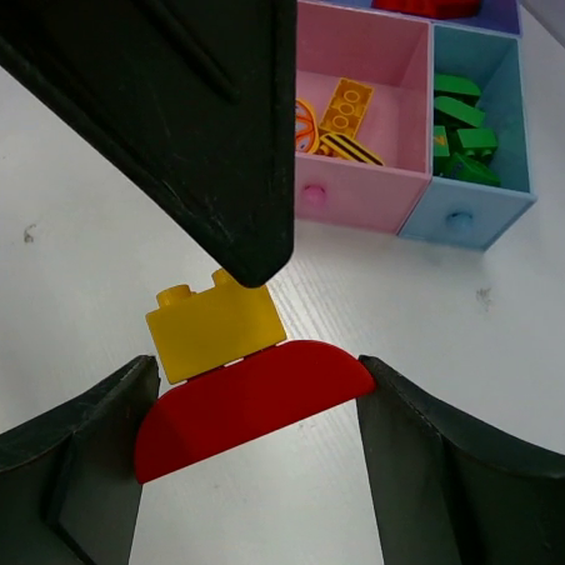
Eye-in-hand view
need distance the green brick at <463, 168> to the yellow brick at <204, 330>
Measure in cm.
33.2 centimetres
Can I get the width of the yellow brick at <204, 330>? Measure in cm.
1.9 centimetres
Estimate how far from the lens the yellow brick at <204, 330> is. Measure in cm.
12.4 centimetres
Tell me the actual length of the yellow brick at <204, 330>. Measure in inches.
1.2 inches
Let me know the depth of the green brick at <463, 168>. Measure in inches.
15.1 inches
